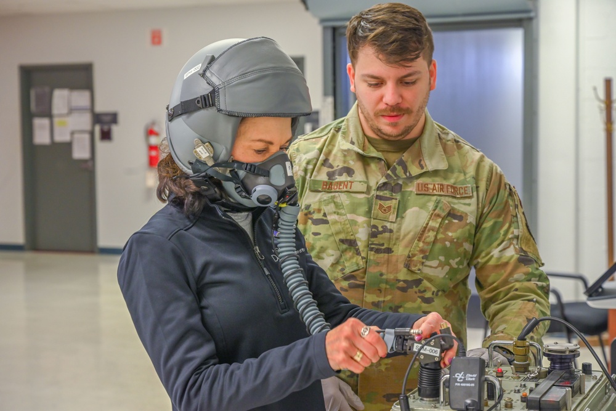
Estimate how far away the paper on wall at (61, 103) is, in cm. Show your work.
Edges: (61, 88), (60, 115)
Physical span ≈ 32.5 cm
Span in the image = √((61 − 60)² + (115 − 88)²) = 27 px
Focal length ≈ 720 px
Distance from the camera = focal length × physical span / span in the image = 720 × 32.5 / 27 = 866.7 cm
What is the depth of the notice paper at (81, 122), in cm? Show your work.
Edges: (70, 121), (92, 121)
Physical span ≈ 27.3 cm
Span in the image = 92 − 70 = 22 px
Distance from the camera = focal length × physical span / span in the image = 720 × 27.3 / 22 = 893.5 cm
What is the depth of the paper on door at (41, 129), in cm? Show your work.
Edges: (41, 117), (42, 145)
Physical span ≈ 34.8 cm
Span in the image = √((42 − 41)² + (145 − 117)²) = 28 px
Distance from the camera = focal length × physical span / span in the image = 720 × 34.8 / 28 = 894.9 cm
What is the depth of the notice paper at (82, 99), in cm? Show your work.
Edges: (69, 99), (91, 99)
Physical span ≈ 26.2 cm
Span in the image = 91 − 69 = 22 px
Distance from the camera = focal length × physical span / span in the image = 720 × 26.2 / 22 = 857.5 cm
